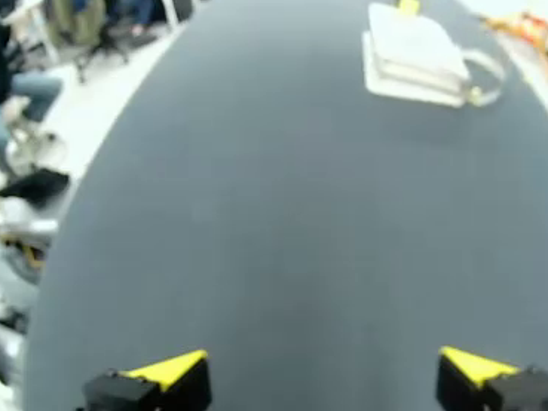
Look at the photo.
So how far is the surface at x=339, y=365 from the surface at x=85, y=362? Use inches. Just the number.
8.4
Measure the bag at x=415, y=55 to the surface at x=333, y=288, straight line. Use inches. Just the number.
12.0
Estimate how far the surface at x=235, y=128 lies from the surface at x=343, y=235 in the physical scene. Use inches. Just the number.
6.9
